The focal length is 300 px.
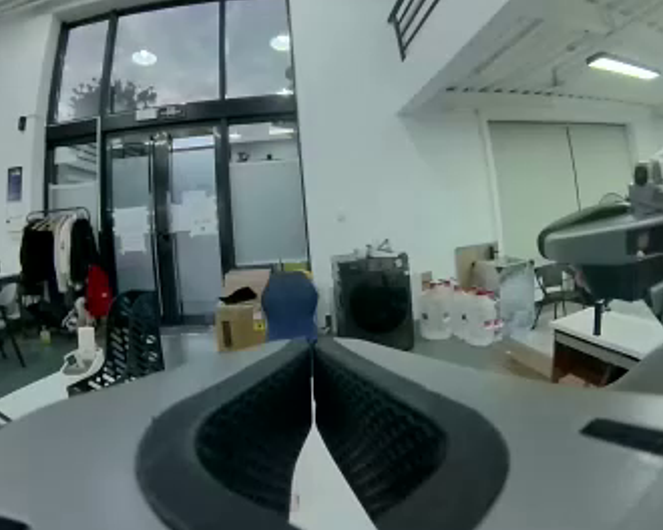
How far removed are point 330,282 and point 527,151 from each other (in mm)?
3287

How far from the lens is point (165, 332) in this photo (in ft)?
11.010

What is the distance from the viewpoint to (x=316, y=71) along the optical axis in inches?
121.31

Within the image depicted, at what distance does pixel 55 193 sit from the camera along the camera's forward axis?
308.8 centimetres

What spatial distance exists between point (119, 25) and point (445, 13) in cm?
440.3

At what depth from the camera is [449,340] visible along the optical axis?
9.380 feet

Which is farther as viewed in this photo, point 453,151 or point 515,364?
point 453,151

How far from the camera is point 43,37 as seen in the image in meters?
2.389

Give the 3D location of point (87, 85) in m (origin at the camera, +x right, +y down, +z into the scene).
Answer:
(-3.416, -2.336, 2.946)

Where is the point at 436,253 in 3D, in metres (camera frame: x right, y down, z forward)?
(1.258, -0.105, 3.581)

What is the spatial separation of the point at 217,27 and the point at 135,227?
2.925m

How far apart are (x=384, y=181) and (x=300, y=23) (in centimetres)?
227.6

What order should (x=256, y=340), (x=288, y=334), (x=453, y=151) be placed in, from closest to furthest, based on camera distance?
(x=288, y=334) → (x=256, y=340) → (x=453, y=151)

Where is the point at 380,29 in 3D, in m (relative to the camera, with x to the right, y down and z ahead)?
(0.689, -2.948, 3.085)

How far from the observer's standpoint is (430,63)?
2.358m

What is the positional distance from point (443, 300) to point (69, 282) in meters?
3.932

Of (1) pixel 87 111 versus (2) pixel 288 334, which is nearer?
(2) pixel 288 334

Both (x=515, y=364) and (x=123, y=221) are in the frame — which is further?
(x=123, y=221)

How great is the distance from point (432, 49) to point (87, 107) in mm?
4387

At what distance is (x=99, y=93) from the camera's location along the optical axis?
9.763 ft

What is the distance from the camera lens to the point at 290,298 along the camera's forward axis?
231.2 centimetres

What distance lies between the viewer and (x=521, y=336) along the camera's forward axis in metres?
3.158

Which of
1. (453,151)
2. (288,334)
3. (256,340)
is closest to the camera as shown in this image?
(288,334)
